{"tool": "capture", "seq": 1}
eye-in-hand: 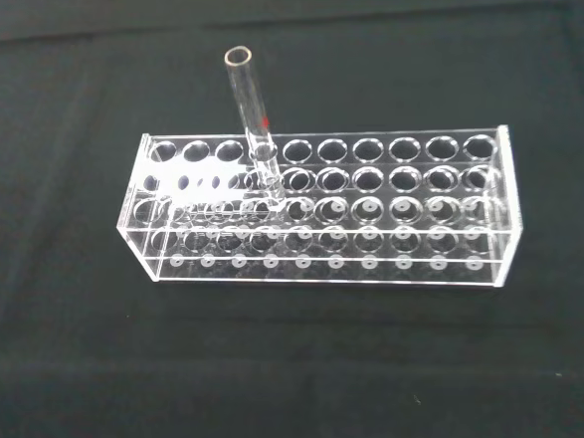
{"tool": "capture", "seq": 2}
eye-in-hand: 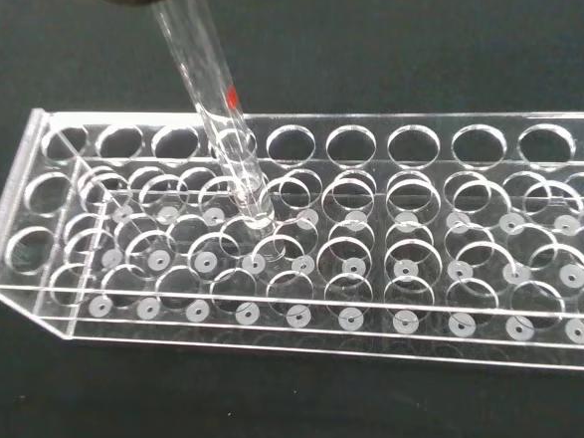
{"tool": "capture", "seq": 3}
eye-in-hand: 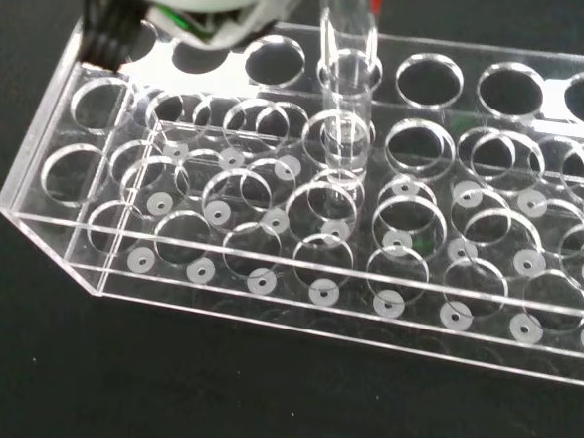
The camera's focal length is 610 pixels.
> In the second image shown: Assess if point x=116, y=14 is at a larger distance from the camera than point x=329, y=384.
Yes
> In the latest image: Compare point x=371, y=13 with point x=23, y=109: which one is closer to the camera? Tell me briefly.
Point x=371, y=13 is nearer.
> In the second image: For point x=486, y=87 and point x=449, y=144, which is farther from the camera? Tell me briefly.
Point x=486, y=87 is the more distant one.
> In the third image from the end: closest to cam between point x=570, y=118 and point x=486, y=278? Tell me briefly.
The nearer one is point x=486, y=278.
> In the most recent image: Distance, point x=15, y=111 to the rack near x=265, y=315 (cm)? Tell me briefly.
15.1 centimeters or so.
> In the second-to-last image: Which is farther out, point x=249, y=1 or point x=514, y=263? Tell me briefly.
That would be point x=249, y=1.
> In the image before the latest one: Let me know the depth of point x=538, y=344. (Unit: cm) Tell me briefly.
Around 25.0 centimeters.
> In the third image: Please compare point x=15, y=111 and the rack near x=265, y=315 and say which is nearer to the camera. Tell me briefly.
The closer one is the rack near x=265, y=315.
